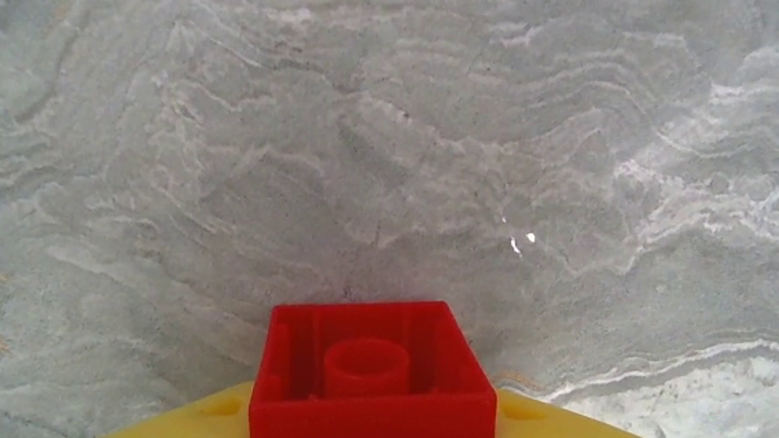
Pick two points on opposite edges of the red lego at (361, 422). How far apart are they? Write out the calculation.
True size ≈ 3.1 cm
Endpoints: (250, 422), (495, 422)
Size in the image = 495 − 250 = 245 px
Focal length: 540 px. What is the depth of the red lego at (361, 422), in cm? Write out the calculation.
Depth = focal length × true size / size in the image = 540 × 3.1 / 245 = 6.8 cm
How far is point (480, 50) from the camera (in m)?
0.093
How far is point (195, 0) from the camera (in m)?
0.084
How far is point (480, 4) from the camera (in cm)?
9.1
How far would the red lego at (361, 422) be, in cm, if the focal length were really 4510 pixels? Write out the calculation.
Depth = focal length × true size / size in the image = 4510 × 3.1 / 245 = 57.1 cm
